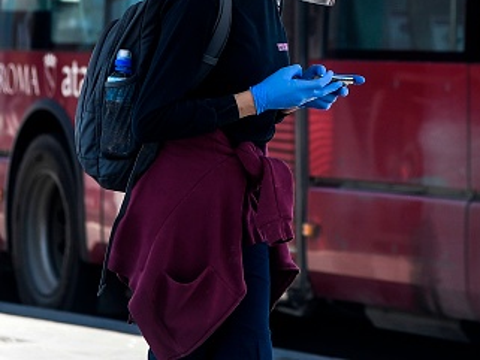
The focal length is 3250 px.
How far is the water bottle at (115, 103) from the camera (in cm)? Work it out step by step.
Edge pixels: (118, 49), (117, 159)
Physical size ≈ 25.2 cm
Apparent size = √((118 − 117)² + (159 − 49)²) = 110 px
Depth = focal length × physical size / apparent size = 3250 × 25.2 / 110 = 744.5 cm
